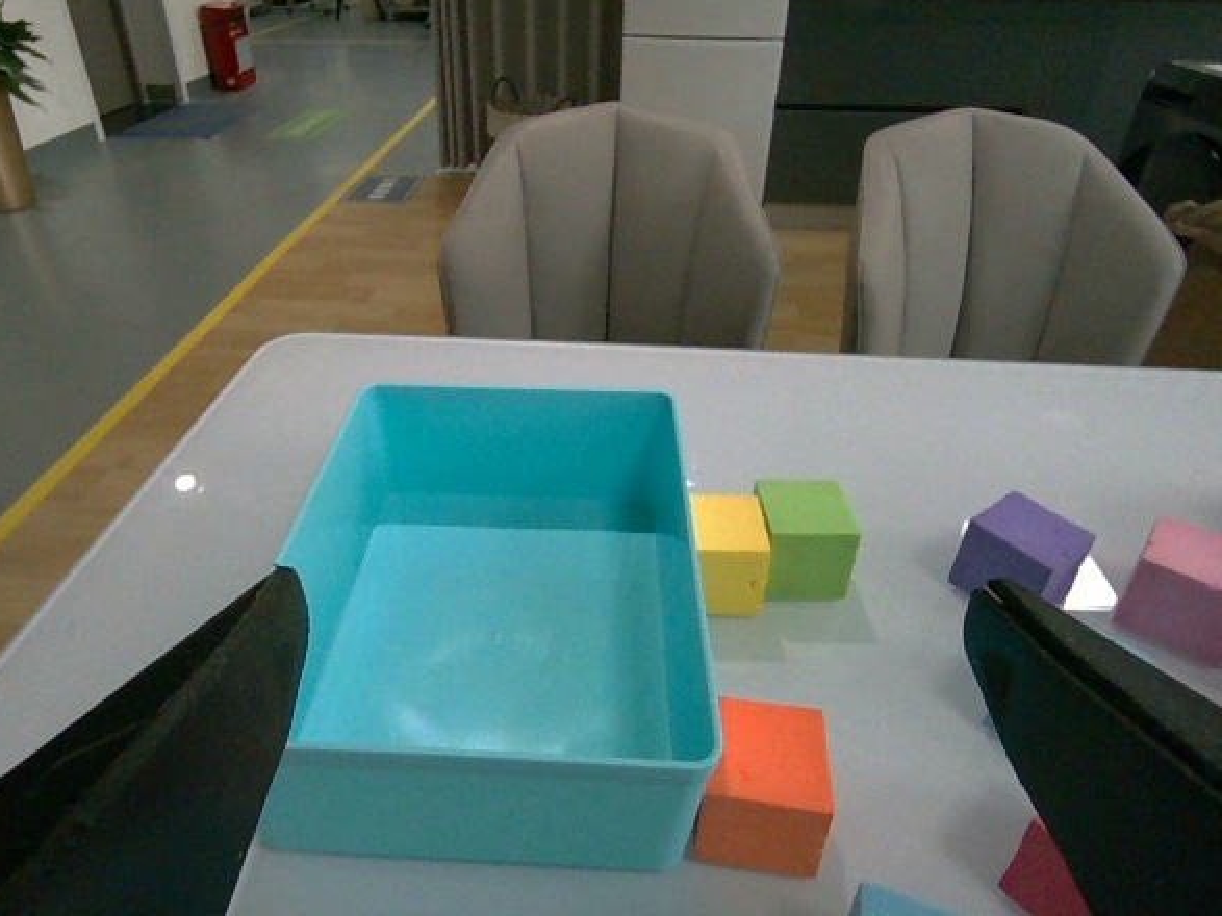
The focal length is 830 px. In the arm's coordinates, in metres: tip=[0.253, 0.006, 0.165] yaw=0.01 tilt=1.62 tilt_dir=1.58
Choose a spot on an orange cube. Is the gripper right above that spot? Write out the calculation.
Orange cube: pixel (767, 812)
Where the gripper would land: below the image
Gap right in the image ≈ 0.101 m
Gap up in the image ≈ 0.187 m
Image right, in the arm's axes = (cos(yaw), sin(yaw)) = (cos(0.01), sin(0.01)) = (1.000, 0.010)
Image up, in the arm's axes = (-sin(yaw), cos(yaw)) = (-0.010, 1.000)
Move = gap right × image right + gap up × image up = 0.101 × (1.000, 0.010) + 0.187 × (-0.010, 1.000) = (0.099, 0.188) m
Target = tip + move = (0.253, 0.006) + (0.099, 0.188) = (0.352, 0.194) m
Length of the move = √(0.099² + 0.188²) = 0.212 m
Lined up (within 0.02 m)? 0.212 ≥ 0.02, so no
